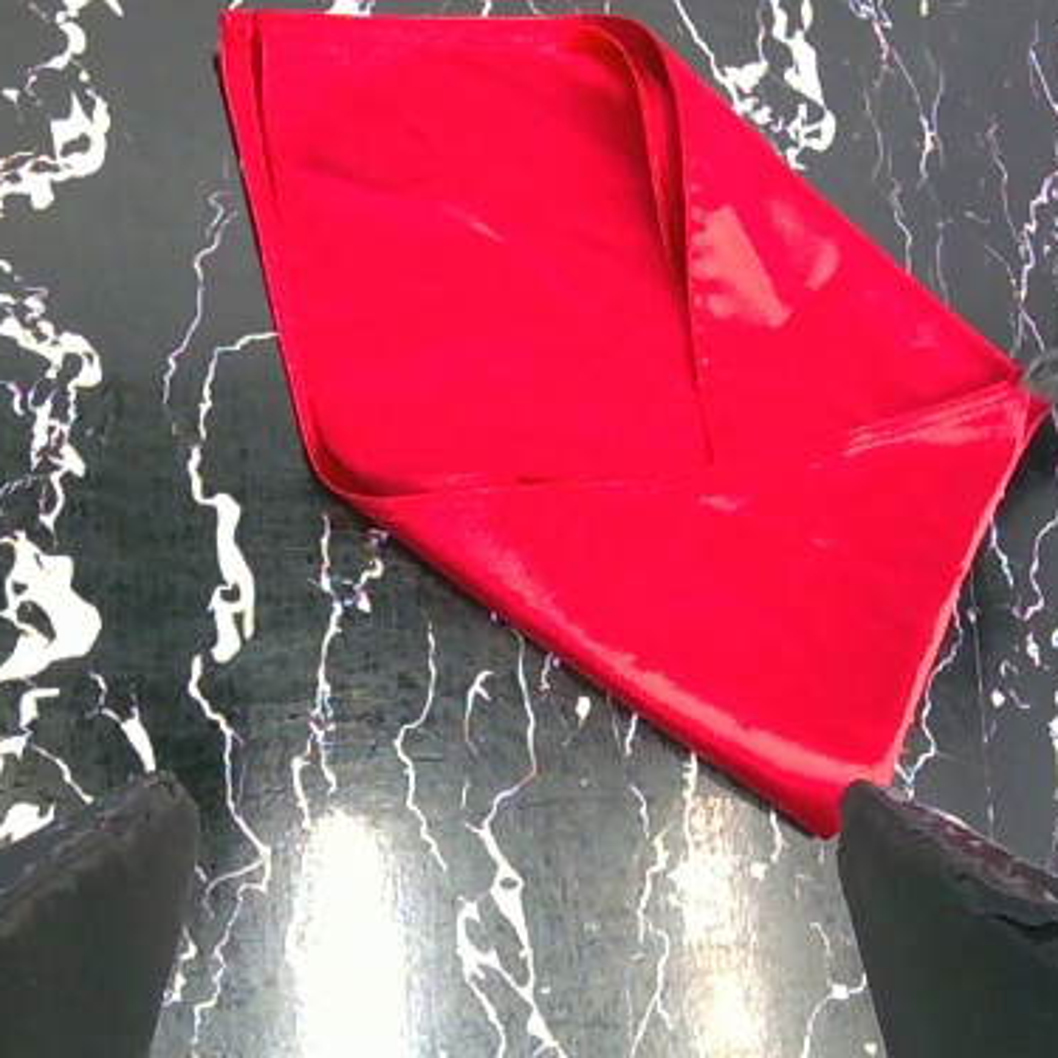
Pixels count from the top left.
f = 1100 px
Report the longest visible dimension of the red napkin.
32.2 cm
